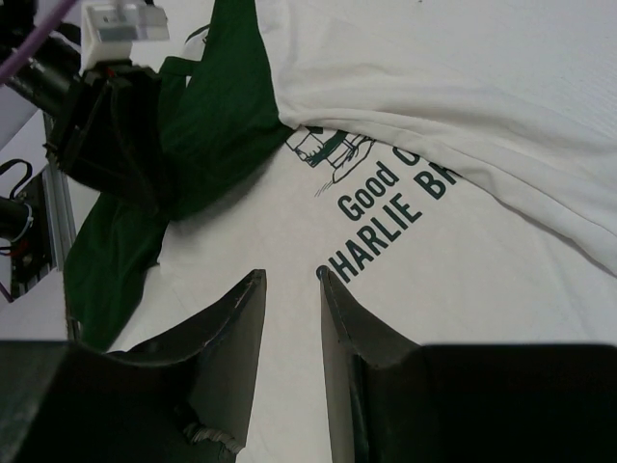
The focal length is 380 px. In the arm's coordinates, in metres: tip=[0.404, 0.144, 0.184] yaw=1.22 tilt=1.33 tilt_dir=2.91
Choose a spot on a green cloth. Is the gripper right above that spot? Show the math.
Green cloth: at (213, 149)
Going straight down, the gripper lands at: (399, 339)
Gap right in the image ≈ -0.199 m
Gap up in the image ≈ 0.231 m
Image right, in the arm's axes = (cos(yaw), sin(yaw)) = (cos(1.22), sin(1.22)) = (0.344, 0.939)
Image up, in the arm's axes = (-sin(yaw), cos(yaw)) = (-0.939, 0.344)
Move = gap right × image right + gap up × image up = -0.199 × (0.344, 0.939) + 0.231 × (-0.939, 0.344) = (-0.285, -0.107) m
Target = tip + move = (0.404, 0.144) + (-0.285, -0.107) = (0.119, 0.037) m
Distance to move = √((-0.285)² + (-0.107)²) = 0.304 m
Lined up (within 0.02 m)? 0.304 ≥ 0.02, so no
